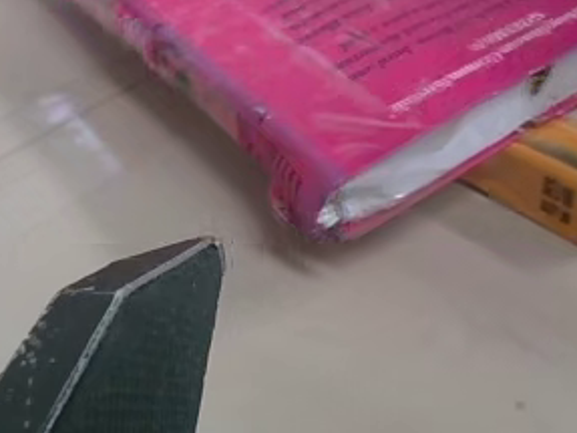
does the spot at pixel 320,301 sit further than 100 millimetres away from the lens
Yes
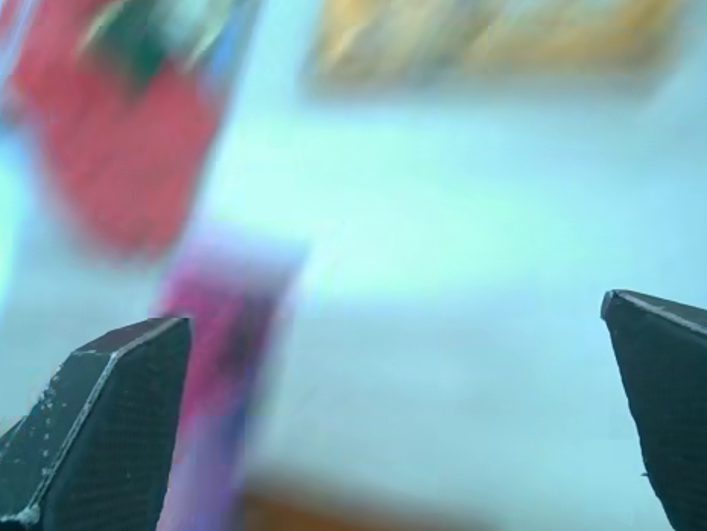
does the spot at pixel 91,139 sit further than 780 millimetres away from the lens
No
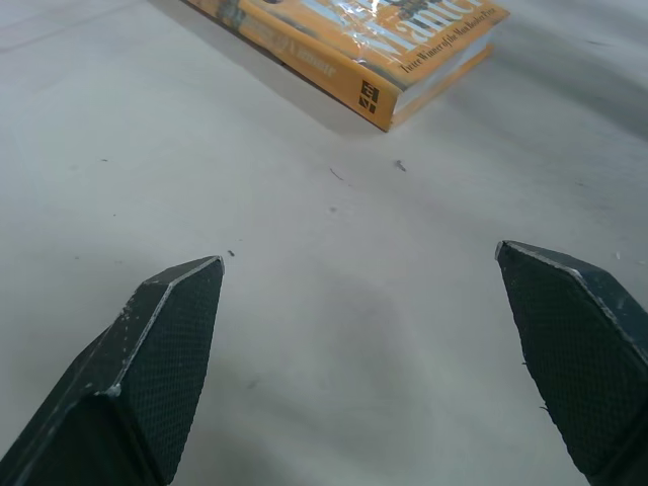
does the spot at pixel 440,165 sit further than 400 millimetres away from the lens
No
